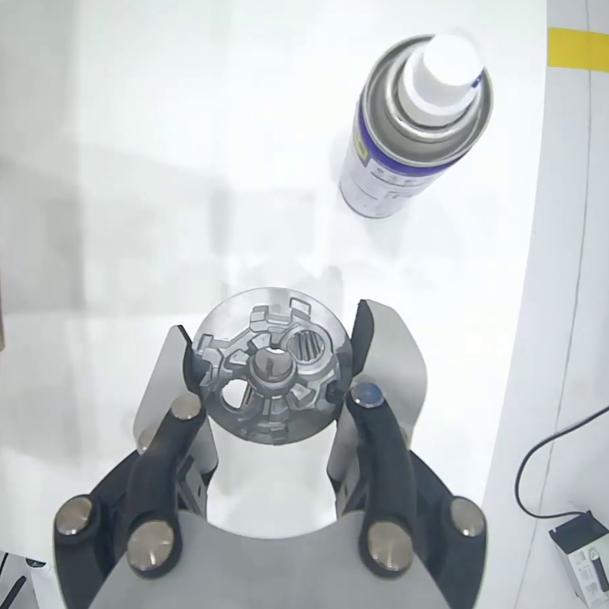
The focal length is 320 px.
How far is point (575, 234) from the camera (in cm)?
71.9
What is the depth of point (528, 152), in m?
0.185
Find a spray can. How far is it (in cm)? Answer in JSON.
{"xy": [415, 133], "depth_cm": 10.2}
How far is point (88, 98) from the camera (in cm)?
21.1
